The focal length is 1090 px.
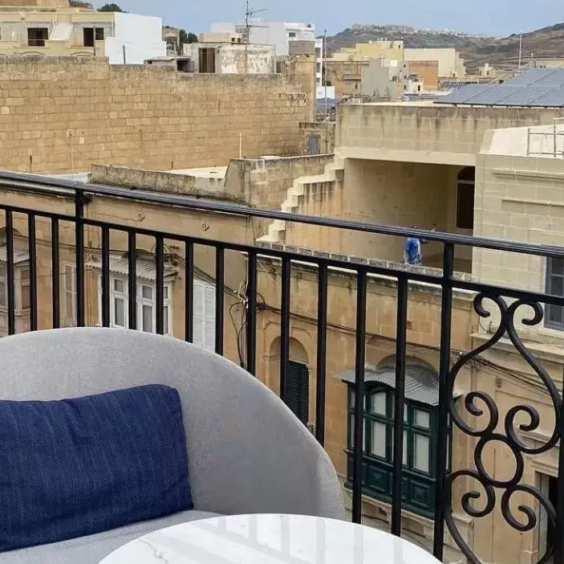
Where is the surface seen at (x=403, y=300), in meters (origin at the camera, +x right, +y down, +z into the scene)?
(0.28, 0.04, 2.56)

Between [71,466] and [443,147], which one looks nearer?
[71,466]

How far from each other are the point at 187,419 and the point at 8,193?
59.5 feet

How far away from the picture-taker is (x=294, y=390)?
14678 millimetres

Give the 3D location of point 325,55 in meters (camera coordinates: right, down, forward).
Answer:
(3.08, -16.09, 77.82)

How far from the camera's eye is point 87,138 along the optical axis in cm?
2778

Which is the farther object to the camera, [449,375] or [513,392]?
[513,392]

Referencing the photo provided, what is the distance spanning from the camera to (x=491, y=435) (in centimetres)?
237

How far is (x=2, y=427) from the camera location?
2.48m

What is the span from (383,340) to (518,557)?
3463 mm

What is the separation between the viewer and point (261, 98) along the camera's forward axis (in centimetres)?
3153

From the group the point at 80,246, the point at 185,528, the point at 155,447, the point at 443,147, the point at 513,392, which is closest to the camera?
the point at 185,528

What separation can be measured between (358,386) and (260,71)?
125 ft

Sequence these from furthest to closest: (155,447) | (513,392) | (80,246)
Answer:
(513,392) > (80,246) > (155,447)

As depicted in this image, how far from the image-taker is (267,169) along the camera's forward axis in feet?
68.4

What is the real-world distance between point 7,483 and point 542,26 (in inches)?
2840

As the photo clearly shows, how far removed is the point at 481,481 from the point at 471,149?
1983 centimetres

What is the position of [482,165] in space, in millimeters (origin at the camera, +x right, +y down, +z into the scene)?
(3041, -1772, 16625)

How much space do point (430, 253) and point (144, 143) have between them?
1097cm

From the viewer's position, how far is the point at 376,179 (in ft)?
77.3

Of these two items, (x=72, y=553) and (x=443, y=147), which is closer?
(x=72, y=553)

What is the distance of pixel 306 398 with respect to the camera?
13.2 m

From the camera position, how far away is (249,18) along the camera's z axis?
56515 mm
